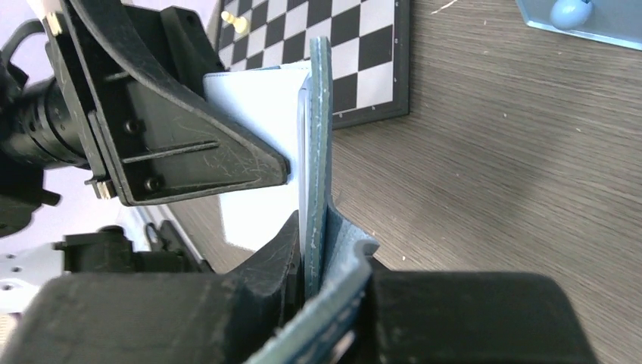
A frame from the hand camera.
Compare the depth of the spot at (300, 262) and the spot at (393, 162). Which is farther?
A: the spot at (300, 262)
B: the spot at (393, 162)
Answer: B
Tell me the distance between the camera and the spot at (590, 145).
A: 19.9 cm
B: 36.8 cm
Answer: A
How far from the spot at (475, 61) is the spot at (393, 162)?
A: 10.1 cm
B: 6.3 cm
Answer: A
Along the viewing direction, how far away is the spot at (503, 140)?
A: 11.0 cm
B: 16.0 cm
C: 23.1 cm
Answer: C
Would you say the spot at (63, 46) sits under 10 cm away from the camera?
A: No
B: Yes
Answer: A
